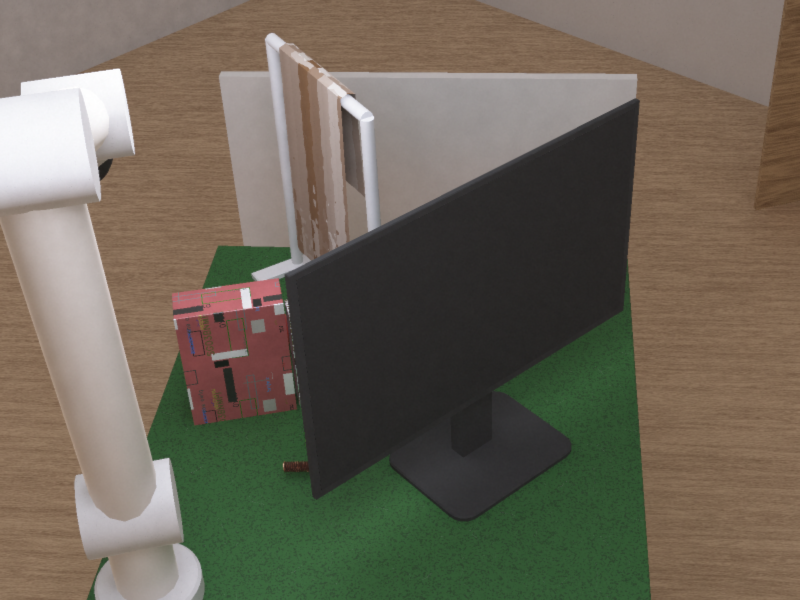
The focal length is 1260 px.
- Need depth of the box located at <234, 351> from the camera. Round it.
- ~1.8 meters
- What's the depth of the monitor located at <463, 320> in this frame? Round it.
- ~1.6 meters
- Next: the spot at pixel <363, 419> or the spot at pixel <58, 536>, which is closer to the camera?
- the spot at pixel <363, 419>
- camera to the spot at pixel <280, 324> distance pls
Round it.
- ~1.8 meters
